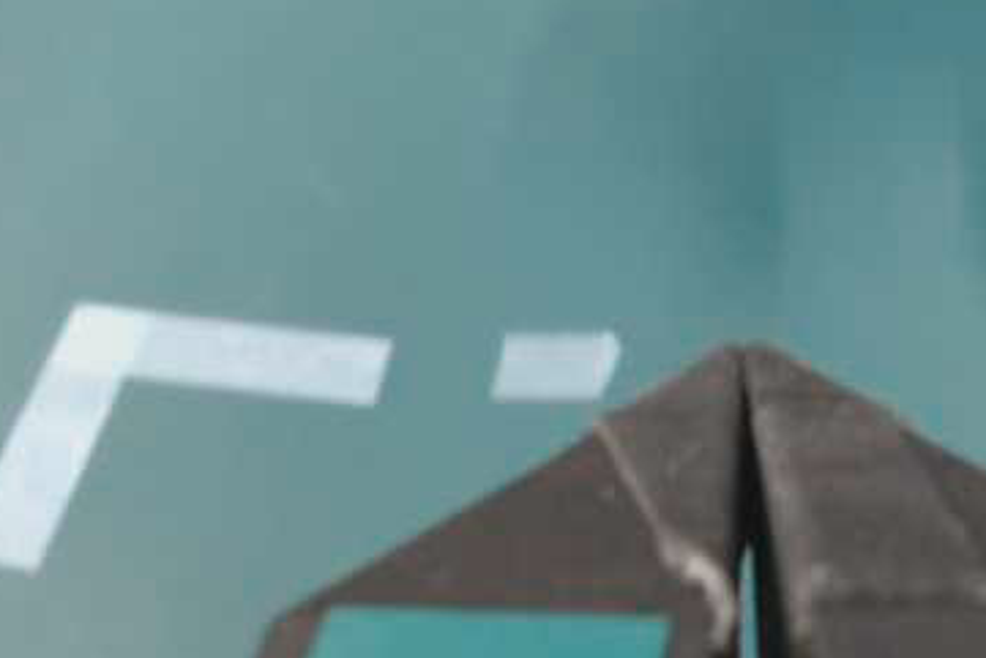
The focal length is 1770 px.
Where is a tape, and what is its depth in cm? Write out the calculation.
Pixel: (544, 369)
Edge pixels: (498, 365), (615, 365)
Size in pixels = 615 − 498 = 117 px
Actual size ≈ 2.7 cm
Depth = focal length × actual size ÷ size in pixels = 1770 × 2.7 ÷ 117 = 40.8 cm
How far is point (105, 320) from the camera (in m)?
0.409
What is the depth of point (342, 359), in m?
0.405
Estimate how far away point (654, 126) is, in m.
0.457
